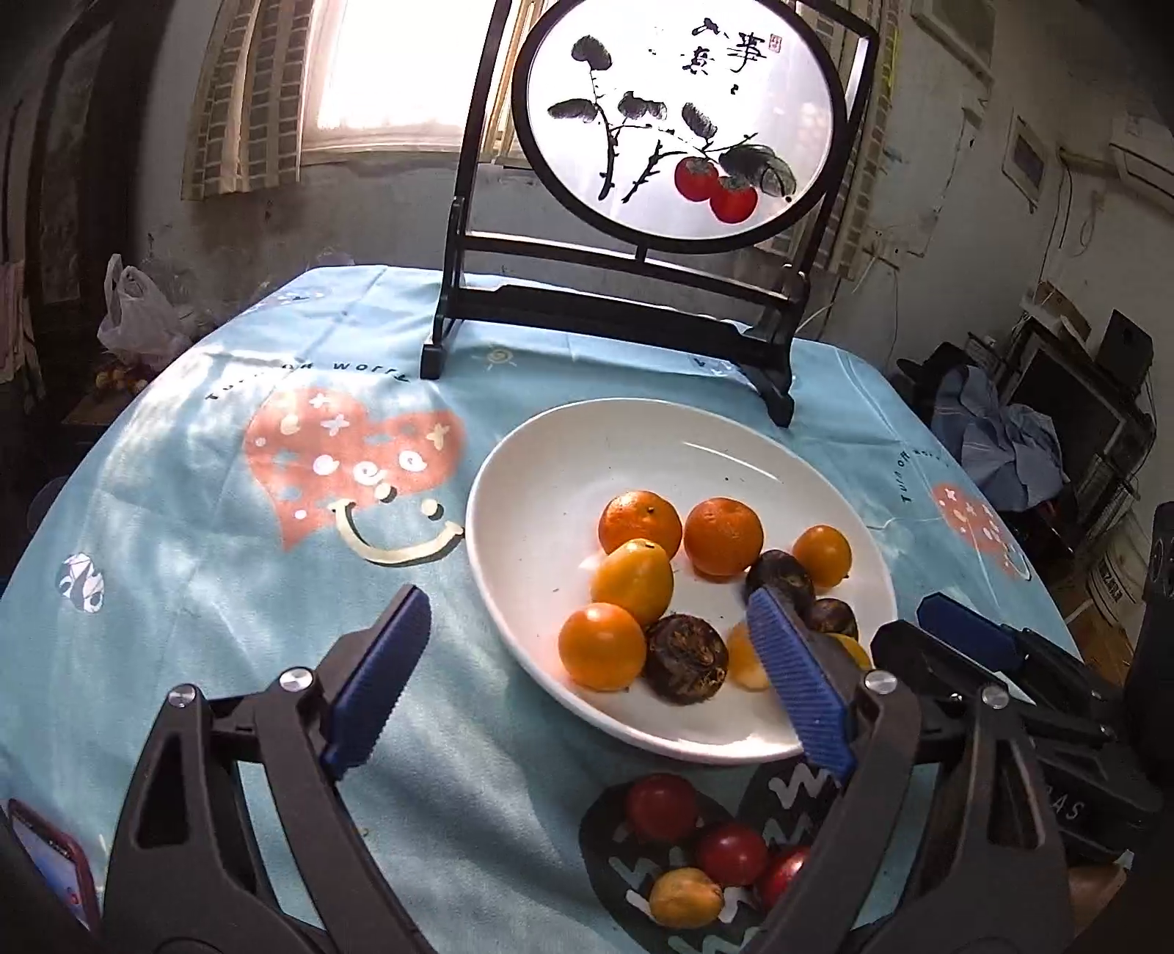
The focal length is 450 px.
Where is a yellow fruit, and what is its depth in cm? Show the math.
Position in the image: (633, 577)
Edges: (602, 561), (671, 596)
Size in pixels = sqrt((671 - 602)^2 + (596 - 561)^2) = 77 px
Physical size: about 3.5 cm
Depth = focal length * physical size / size in pixels = 450 * 3.5 / 77 = 20.5 cm
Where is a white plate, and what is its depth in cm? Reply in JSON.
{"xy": [544, 488], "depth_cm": 26.9}
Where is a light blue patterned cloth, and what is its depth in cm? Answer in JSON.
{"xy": [218, 561], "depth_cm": 17.6}
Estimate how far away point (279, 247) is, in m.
0.836
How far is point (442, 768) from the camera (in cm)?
14.3
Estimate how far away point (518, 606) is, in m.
0.198
